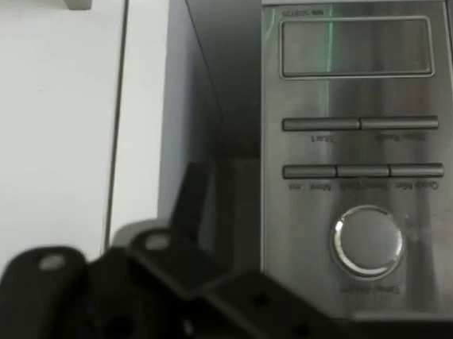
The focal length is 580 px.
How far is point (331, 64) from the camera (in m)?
0.264
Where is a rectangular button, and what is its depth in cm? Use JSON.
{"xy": [297, 171], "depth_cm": 24.9}
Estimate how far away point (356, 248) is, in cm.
22.5
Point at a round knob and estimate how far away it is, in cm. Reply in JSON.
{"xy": [368, 244], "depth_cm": 22.6}
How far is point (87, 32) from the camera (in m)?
0.263
